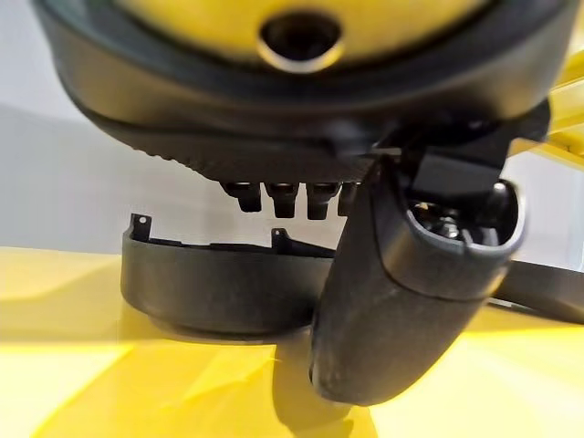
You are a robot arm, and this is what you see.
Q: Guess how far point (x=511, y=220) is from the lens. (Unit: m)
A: 0.057
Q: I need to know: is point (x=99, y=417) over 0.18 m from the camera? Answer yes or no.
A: No
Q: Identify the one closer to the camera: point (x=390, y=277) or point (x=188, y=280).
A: point (x=390, y=277)
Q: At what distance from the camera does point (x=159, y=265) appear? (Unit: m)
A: 0.134
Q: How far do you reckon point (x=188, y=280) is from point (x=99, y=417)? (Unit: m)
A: 0.058
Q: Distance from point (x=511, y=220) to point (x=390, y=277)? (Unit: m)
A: 0.027
